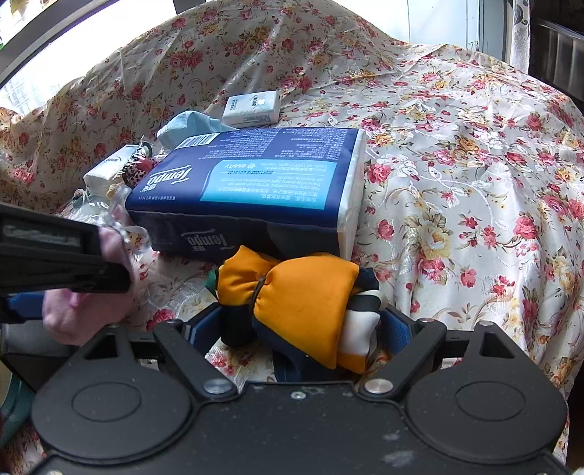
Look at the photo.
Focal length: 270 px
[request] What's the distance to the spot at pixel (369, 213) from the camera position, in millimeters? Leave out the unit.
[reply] 203
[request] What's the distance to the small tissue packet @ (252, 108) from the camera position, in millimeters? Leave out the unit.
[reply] 337
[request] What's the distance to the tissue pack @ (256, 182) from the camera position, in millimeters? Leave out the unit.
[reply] 151
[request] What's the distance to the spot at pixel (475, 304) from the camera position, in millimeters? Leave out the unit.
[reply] 137
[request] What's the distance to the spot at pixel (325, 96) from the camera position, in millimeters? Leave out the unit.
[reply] 386
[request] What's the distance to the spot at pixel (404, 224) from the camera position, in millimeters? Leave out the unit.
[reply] 177
